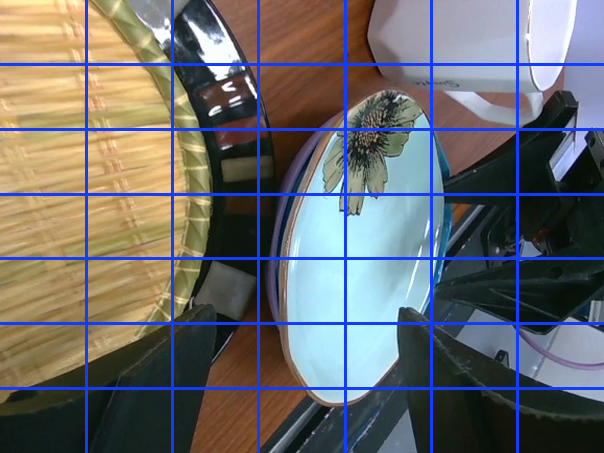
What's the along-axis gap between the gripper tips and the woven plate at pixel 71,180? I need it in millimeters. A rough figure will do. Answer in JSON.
{"value_mm": 32}
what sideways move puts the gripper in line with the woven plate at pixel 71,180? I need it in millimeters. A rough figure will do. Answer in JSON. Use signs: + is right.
{"right_mm": -83}
